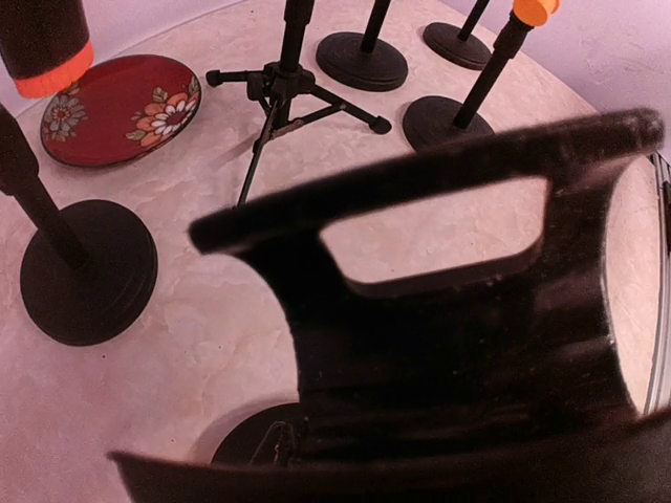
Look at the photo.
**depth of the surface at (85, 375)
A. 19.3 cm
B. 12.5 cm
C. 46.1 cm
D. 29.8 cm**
A.

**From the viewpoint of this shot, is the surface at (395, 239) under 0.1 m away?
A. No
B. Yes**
A.

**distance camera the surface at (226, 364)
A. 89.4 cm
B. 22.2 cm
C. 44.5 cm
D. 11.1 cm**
B.

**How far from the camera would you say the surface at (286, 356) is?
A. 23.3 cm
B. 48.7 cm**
A.

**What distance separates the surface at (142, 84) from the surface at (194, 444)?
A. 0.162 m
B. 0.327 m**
B.

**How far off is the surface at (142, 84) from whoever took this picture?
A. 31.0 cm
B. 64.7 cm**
A.

